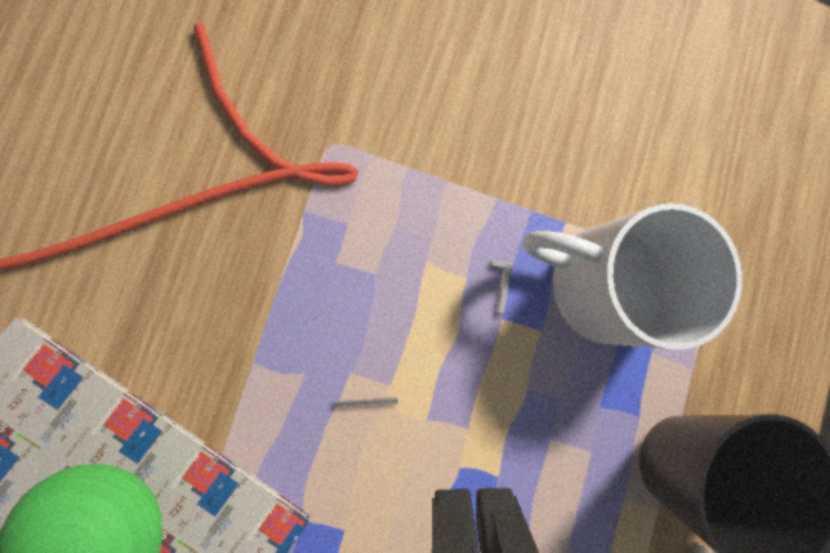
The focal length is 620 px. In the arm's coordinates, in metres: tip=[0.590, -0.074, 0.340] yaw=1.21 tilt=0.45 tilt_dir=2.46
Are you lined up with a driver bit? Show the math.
Driver bit: at (366, 401)
Spot straight below the gripper: (368, 381)
Gap right in the picture ≈ -0.001 m
Gap up in the picture ≈ -0.011 m
Picture right, in the arm's axes = (cos(yaw), sin(yaw)) = (cos(1.21), sin(1.21)) = (0.353, 0.936)
Picture up, in the arm's axes = (-sin(yaw), cos(yaw)) = (-0.936, 0.353)
Move = gap right × picture right + gap up × picture up = -0.001 × (0.353, 0.936) + (-0.011) × (-0.936, 0.353) = (0.010, -0.005) m
New position = tip + move = (0.590, -0.074) + (0.010, -0.005) = (0.600, -0.079) m
Distance to move = √(0.010² + (-0.005)²) = 0.011 m
Lined up (within 0.02 m)? 0.011 < 0.02, so yes
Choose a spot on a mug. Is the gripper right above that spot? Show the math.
Mug: at (652, 277)
Spot straight below the gripper: (368, 381)
Gap right in the picture ≈ 0.190 m
Gap up in the picture ≈ 0.061 m
Picture right, in the arm's axes = (cos(yaw), sin(yaw)) = (cos(1.21), sin(1.21)) = (0.353, 0.936)
Picture up, in the arm's axes = (-sin(yaw), cos(yaw)) = (-0.936, 0.353)
Move = gap right × picture right + gap up × picture up = 0.190 × (0.353, 0.936) + 0.061 × (-0.936, 0.353) = (0.010, 0.199) m
New position = tip + move = (0.590, -0.074) + (0.010, 0.199) = (0.600, 0.125) m
Distance to move = √(0.010² + 0.199²) = 0.199 m
Lined up (within 0.02 m)? 0.199 ≥ 0.02, so no
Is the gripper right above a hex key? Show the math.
Hex key: at (504, 283)
Spot straight below the gripper: (368, 381)
Gap right in the picture ≈ 0.088 m
Gap up in the picture ≈ 0.059 m
Picture right, in the arm's axes = (cos(yaw), sin(yaw)) = (cos(1.21), sin(1.21)) = (0.353, 0.936)
Picture up, in the arm's axes = (-sin(yaw), cos(yaw)) = (-0.936, 0.353)
Move = gap right × picture right + gap up × picture up = 0.088 × (0.353, 0.936) + 0.059 × (-0.936, 0.353) = (-0.024, 0.103) m
New position = tip + move = (0.590, -0.074) + (-0.024, 0.103) = (0.566, 0.029) m
Distance to move = √((-0.024)² + 0.103²) = 0.106 m
Lined up (within 0.02 m)? 0.106 ≥ 0.02, so no
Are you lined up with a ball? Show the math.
Ball: at (85, 515)
Spot straight below the gripper: (368, 381)
Gap right in the picture ≈ -0.135 m
Gap up in the picture ≈ -0.048 m
Picture right, in the arm's axes = (cos(yaw), sin(yaw)) = (cos(1.21), sin(1.21)) = (0.353, 0.936)
Picture up, in the arm's axes = (-sin(yaw), cos(yaw)) = (-0.936, 0.353)
Move = gap right × picture right + gap up × picture up = -0.135 × (0.353, 0.936) + (-0.048) × (-0.936, 0.353) = (-0.003, -0.143) m
New position = tip + move = (0.590, -0.074) + (-0.003, -0.143) = (0.587, -0.217) m
Distance to move = √((-0.003)² + (-0.143)²) = 0.143 m
Lined up (within 0.02 m)? 0.143 ≥ 0.02, so no
